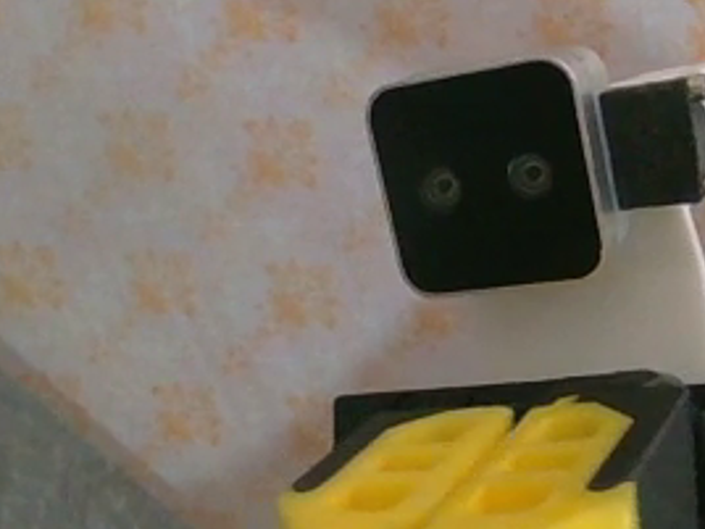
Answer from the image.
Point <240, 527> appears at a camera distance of 0.75 m.
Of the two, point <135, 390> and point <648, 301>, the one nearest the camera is point <648, 301>.
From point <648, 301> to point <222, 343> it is 0.54 m.
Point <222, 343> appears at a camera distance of 0.71 m.
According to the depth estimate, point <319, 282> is 0.68 m from the camera.
